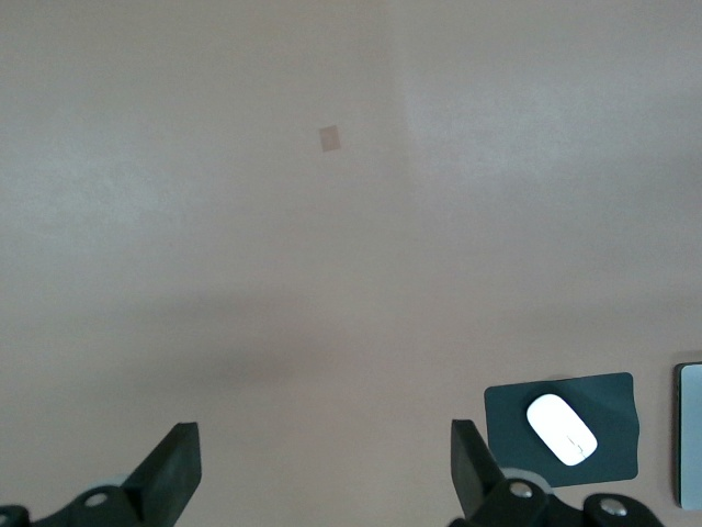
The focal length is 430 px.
Operator: teleop here, will the mouse @ (552, 417) fit between the pads at 8 cm open? Return JSON.
Robot: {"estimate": true}
Operator: Depth estimate for the mouse @ (552, 417), please. Give it in cm. Return JSON.
Robot: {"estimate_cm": 56.5}
